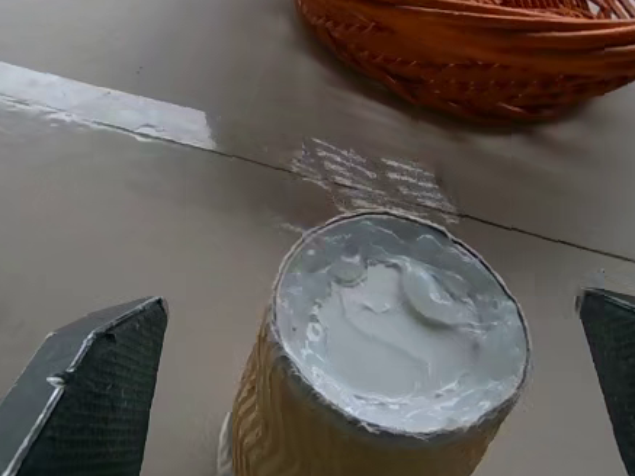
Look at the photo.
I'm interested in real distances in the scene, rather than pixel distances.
**How distant is the point at [478, 77] from the point at [321, 173]?**
80 mm

**Depth to the point at [61, 84], please.**
251 mm

**Which is nearest the camera out of the point at [148, 141] and the point at [627, 42]?**
the point at [627, 42]

**what is distance between the point at [61, 84] and the point at [456, 122]**
179 mm

**how far is it the point at [148, 141] to the point at [627, 42]**
185 mm

**nearer the camera? the point at [456, 122] or the point at [180, 170]**
the point at [180, 170]

**Is the point at [478, 77] less than 500 mm away from where the picture was taken? (Y/N)**
Y

